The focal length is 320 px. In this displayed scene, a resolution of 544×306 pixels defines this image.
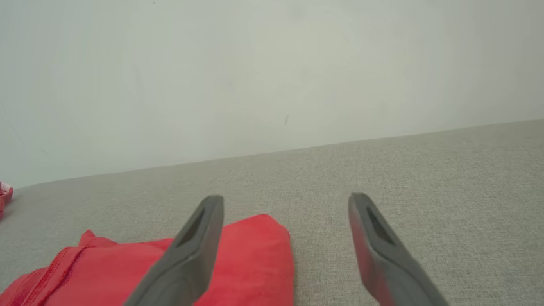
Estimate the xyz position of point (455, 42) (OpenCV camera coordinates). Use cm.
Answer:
(30.1, -18.1, 51.3)

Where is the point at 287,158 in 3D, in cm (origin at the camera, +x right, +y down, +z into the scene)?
(2.1, 0.8, 43.7)

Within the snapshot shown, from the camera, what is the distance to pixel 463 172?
0.30 meters

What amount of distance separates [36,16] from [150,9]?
234 mm

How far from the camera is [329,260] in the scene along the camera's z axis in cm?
23.4

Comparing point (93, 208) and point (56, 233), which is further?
point (93, 208)

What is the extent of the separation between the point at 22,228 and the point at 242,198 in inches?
11.80

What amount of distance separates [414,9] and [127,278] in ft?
1.78

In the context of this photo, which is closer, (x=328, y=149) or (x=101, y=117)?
(x=328, y=149)

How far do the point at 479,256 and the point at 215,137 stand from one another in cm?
54.0

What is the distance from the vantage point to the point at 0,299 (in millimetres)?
225

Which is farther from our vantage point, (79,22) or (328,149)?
(79,22)

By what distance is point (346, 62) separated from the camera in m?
0.56

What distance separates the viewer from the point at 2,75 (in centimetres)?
70.3

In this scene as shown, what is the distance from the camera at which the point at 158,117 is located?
0.67m

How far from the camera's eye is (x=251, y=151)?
2.167 feet

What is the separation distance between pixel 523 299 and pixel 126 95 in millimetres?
696

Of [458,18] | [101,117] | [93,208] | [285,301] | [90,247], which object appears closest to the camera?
[285,301]

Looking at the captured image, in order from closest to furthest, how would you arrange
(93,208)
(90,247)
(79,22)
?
(90,247) < (93,208) < (79,22)

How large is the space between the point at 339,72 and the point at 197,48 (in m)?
0.26

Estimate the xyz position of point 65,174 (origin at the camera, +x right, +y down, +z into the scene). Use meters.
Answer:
(-0.493, 0.054, 0.777)

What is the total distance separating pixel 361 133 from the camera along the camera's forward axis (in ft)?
1.97

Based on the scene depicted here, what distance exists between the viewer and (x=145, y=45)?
0.62m
